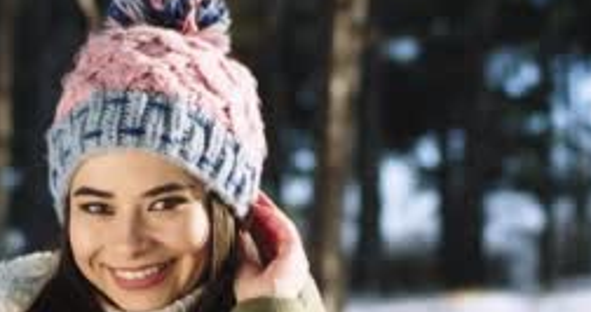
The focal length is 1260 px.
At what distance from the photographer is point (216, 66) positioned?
202 cm

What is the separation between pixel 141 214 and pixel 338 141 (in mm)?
8850

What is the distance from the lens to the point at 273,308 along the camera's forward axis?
5.86 ft

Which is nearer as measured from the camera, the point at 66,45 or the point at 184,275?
the point at 184,275

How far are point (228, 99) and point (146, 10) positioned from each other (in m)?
0.21

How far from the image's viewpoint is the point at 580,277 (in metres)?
27.1

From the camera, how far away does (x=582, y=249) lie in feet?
93.3

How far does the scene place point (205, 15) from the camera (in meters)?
2.07

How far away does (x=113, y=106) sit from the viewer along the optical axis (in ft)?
6.28

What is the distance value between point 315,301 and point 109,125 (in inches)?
16.2

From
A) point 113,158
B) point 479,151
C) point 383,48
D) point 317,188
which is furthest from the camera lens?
point 383,48

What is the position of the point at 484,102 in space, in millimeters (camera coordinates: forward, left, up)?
(19867, -2881, 815)

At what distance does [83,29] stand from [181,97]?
4650mm

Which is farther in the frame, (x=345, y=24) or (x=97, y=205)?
(x=345, y=24)

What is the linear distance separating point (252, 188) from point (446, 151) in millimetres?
23640

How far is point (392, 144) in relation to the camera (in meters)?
25.3

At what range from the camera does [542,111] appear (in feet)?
81.6

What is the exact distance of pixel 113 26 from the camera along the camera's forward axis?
2048mm

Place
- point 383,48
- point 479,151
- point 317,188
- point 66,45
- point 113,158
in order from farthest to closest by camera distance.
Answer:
point 383,48 > point 479,151 > point 317,188 > point 66,45 > point 113,158

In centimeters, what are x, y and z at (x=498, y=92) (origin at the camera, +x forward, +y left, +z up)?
(2425, -377, 117)

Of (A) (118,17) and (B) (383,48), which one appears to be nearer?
(A) (118,17)

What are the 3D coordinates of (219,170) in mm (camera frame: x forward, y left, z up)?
(1922, 116, -21)

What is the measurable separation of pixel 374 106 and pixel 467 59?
5.89ft
